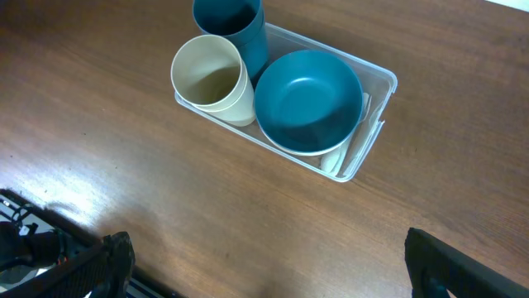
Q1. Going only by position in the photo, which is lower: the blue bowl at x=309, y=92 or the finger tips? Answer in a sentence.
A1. In the photo, the finger tips appear lower than the blue bowl at x=309, y=92.

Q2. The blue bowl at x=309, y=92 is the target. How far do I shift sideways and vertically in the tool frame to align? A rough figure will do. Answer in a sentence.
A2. It's 83 mm right and 39 mm down.

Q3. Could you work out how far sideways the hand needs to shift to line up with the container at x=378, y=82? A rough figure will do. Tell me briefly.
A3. Estimate: 181 mm right.

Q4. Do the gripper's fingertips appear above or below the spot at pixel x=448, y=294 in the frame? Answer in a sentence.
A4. In the frame, the gripper's fingertips are above the spot at pixel x=448, y=294.

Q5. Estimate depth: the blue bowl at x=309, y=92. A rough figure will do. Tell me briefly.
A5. Approximately 487 mm.

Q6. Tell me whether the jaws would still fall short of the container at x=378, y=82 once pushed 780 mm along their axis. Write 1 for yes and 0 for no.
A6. 0

